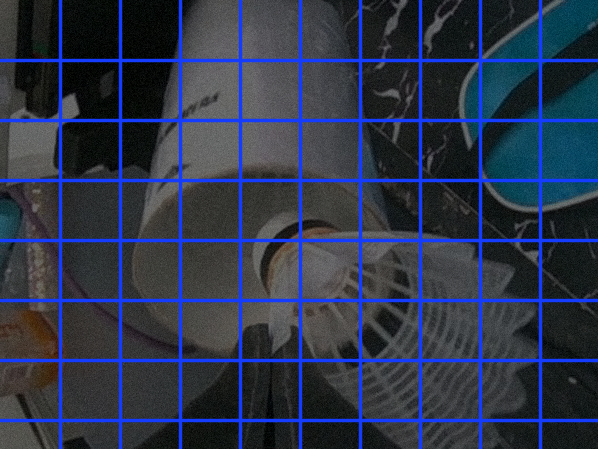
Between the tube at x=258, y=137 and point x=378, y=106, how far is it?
About 0.327 m

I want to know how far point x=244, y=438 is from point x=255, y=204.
About 0.090 m

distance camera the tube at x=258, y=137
About 0.163 m

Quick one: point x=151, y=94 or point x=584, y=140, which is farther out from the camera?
Point x=584, y=140

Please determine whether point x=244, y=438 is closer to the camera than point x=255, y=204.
Yes

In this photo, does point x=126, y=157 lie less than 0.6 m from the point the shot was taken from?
Yes

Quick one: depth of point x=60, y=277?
About 0.812 m

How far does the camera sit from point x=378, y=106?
About 0.477 m

